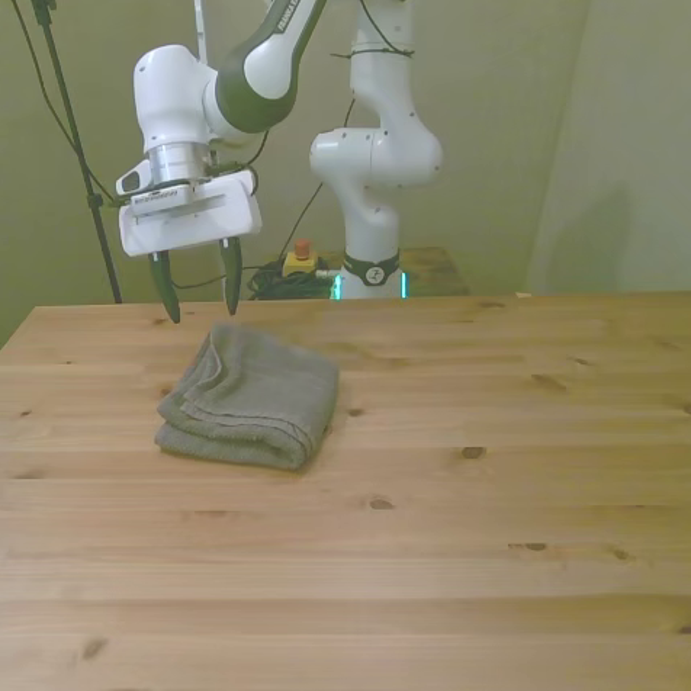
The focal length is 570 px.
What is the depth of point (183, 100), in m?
0.722
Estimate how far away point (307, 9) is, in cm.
73.2
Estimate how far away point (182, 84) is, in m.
0.721
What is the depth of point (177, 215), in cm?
75.5
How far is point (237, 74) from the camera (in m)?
0.673
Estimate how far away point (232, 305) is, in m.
0.769
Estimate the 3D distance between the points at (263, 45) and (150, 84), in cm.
15.0
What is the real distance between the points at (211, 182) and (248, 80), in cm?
13.0
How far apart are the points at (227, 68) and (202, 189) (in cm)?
14.5
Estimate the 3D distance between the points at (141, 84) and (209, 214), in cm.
18.1
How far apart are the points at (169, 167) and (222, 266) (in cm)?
14.0
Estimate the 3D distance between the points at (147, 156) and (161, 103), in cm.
6.6
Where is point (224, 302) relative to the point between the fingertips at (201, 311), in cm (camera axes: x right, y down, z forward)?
3.5, -1.0, -2.6
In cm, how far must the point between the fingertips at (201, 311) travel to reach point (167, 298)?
5.0
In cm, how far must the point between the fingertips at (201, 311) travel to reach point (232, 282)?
6.2
